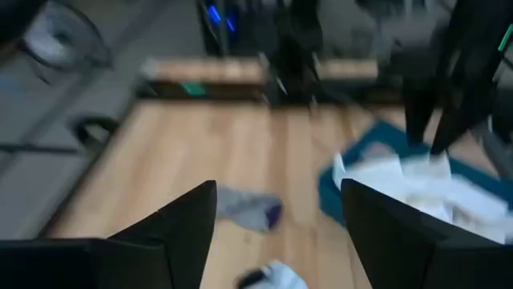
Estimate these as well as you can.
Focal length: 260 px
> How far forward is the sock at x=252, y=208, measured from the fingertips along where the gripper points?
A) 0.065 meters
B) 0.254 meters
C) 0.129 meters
B) 0.254 meters
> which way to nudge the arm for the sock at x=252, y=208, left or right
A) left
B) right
A) left
